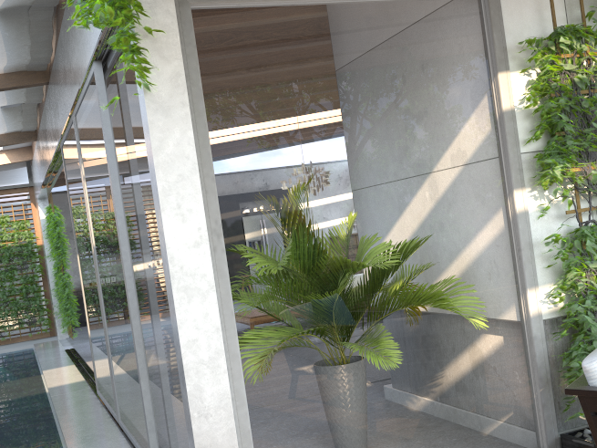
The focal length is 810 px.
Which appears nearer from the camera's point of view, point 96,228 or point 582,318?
point 582,318

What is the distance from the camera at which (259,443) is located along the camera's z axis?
3933 millimetres

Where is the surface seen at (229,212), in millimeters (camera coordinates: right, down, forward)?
(-337, -57, 3946)

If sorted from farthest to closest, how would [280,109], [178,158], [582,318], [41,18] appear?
[41,18], [582,318], [280,109], [178,158]

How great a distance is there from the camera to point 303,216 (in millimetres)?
4074

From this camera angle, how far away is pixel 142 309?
17.7ft

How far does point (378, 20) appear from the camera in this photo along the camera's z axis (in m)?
4.27

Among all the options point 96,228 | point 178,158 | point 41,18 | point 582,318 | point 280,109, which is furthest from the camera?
point 41,18

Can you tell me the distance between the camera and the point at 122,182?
546cm

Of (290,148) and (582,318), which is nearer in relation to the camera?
(290,148)

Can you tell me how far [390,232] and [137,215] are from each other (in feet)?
5.61

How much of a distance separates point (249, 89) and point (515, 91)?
154cm

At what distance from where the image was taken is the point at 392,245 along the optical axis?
13.9 ft

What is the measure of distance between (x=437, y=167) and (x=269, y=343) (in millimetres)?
1313

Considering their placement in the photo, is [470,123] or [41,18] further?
[41,18]

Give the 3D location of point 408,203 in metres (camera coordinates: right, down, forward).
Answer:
(0.58, -0.11, 4.28)

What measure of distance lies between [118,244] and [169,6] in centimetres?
203

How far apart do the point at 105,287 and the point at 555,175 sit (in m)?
3.71

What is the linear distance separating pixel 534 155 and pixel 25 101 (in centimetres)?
758

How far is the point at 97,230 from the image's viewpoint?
6.56 m

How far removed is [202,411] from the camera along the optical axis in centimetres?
379

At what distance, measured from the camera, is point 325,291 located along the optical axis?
4092 mm

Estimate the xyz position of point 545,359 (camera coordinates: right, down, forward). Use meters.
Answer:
(1.38, 0.76, 4.47)
